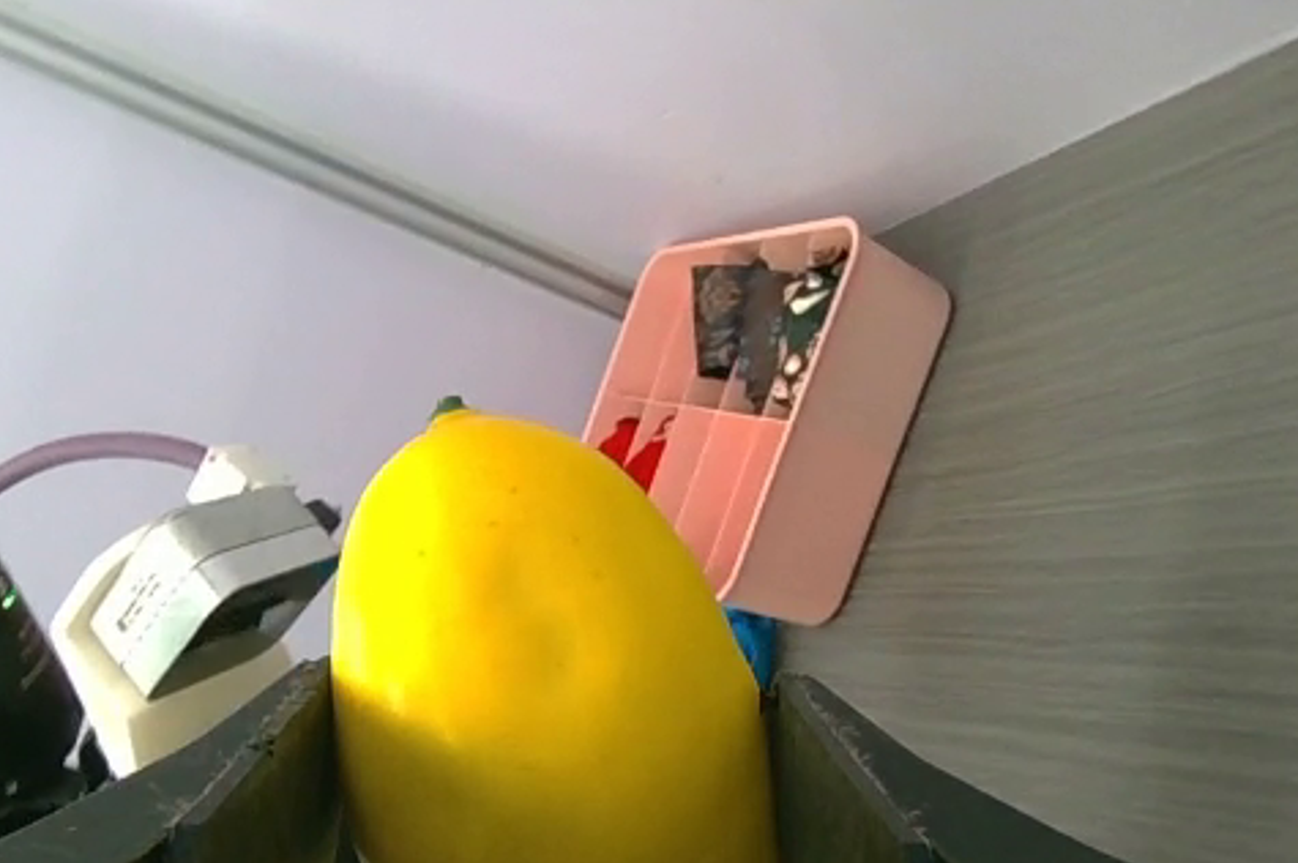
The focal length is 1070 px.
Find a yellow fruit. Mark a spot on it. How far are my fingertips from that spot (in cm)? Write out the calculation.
Where the fingertips would meet: at (563, 701), depth ≈ 14.9 cm
Yellow fruit: at (553, 744), depth ≈ 12.0 cm
Forward = object depth - fingertip depth = 12.0 - 14.9 = -2.9 cm
Right of the fingertips ≈ -0.1 cm
Down from the fingertips ≈ 0.1 cm
Total distance = √(forward² + right² + down²) = √((-2.9)² + (-0.1)² + 0.1²) = 2.9 cm
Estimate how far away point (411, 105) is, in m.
0.720
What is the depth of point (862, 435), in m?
0.616
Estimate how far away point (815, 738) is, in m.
0.122
